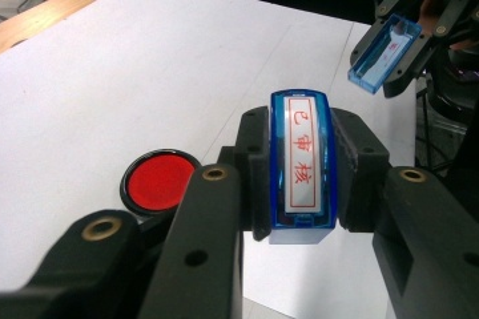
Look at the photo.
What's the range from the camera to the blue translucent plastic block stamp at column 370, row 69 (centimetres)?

19.3 centimetres.

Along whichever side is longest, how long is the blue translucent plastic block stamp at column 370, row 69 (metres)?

0.051 metres.

